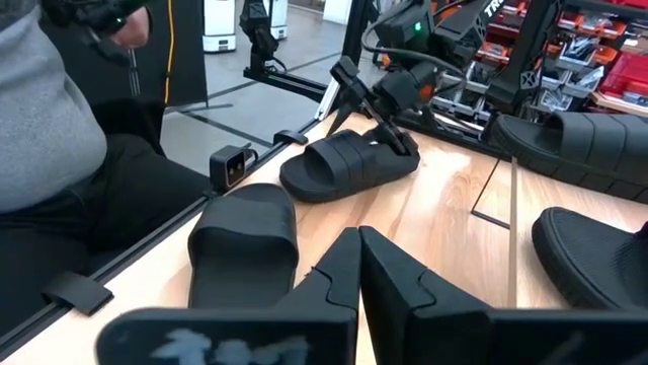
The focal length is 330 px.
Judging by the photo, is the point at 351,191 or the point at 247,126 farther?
the point at 247,126

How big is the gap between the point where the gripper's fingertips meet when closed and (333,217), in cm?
34.0

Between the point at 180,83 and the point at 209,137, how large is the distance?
0.525m

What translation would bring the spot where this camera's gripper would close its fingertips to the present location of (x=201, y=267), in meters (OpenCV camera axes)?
(-0.124, 0.058, 0.187)

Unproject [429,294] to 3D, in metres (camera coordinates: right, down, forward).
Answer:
(0.020, 0.021, 0.061)

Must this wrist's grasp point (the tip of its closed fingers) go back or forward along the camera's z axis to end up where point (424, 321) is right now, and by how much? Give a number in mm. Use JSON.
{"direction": "back", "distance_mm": 57}

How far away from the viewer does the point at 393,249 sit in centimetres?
8.4

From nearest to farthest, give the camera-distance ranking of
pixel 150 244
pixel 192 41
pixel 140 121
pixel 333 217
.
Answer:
pixel 150 244 → pixel 333 217 → pixel 140 121 → pixel 192 41

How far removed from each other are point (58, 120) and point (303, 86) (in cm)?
51.0

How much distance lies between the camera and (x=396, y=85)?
0.461 metres

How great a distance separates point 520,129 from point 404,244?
0.630 ft

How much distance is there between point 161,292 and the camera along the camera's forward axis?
0.313 meters

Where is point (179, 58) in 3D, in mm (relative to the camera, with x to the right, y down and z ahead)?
(-1027, -873, 2270)

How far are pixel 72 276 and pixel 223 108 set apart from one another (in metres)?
2.455

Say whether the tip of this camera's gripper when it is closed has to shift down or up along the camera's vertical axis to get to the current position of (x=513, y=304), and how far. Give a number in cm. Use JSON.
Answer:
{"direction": "down", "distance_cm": 5.0}

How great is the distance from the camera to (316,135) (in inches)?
25.36

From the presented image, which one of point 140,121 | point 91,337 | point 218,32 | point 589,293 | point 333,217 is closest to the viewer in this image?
point 589,293

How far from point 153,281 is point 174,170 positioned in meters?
0.559

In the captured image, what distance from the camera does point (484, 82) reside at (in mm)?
2051

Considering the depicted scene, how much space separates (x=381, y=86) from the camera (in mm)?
468

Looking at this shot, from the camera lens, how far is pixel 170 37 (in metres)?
2.150

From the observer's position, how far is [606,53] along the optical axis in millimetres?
1732

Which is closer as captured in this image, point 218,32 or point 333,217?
point 333,217

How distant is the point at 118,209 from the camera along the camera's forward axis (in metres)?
0.727

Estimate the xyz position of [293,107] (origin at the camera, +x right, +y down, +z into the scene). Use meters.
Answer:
(-0.288, -0.651, 2.833)

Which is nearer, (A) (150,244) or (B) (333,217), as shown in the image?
(A) (150,244)

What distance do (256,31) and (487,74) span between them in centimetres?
173.0
